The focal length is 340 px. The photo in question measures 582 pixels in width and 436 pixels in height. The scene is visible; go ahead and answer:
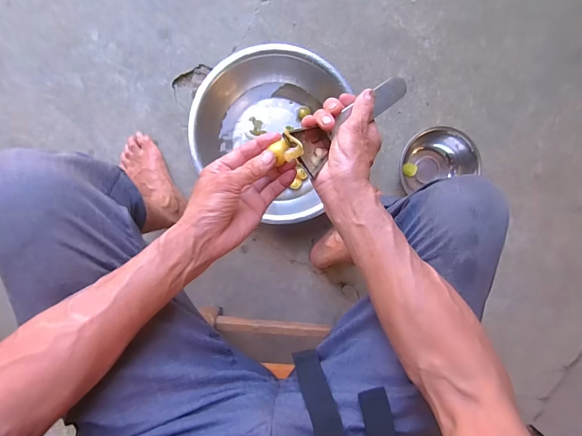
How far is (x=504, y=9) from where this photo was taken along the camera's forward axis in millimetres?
818

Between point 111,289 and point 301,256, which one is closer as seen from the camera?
point 111,289

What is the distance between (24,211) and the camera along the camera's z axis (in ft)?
1.034

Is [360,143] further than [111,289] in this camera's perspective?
Yes

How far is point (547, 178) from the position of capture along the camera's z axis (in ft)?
2.827

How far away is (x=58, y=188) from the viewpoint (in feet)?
1.084

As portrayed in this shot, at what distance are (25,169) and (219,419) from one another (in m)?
0.310

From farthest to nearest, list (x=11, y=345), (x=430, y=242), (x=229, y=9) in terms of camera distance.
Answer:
1. (x=229, y=9)
2. (x=430, y=242)
3. (x=11, y=345)

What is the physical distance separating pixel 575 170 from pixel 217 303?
3.179 ft

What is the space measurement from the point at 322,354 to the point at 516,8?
37.05 inches

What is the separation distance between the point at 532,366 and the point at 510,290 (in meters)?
0.214

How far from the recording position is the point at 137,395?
365 mm

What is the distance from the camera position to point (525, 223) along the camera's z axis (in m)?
0.870

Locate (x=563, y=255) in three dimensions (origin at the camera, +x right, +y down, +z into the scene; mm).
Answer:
(734, 102, 899)

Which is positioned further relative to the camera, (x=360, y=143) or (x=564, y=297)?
(x=564, y=297)

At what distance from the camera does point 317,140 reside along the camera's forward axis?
1.358ft

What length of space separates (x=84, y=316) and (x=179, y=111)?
58.5cm

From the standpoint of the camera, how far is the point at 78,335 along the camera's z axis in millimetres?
300

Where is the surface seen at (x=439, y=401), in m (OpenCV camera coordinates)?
(0.141, 0.174, 0.321)

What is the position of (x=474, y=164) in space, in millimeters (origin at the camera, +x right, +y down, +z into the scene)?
(419, -123, 769)

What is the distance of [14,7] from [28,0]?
0.033 metres

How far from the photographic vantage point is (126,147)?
769 millimetres

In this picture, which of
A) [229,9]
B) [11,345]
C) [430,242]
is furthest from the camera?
[229,9]
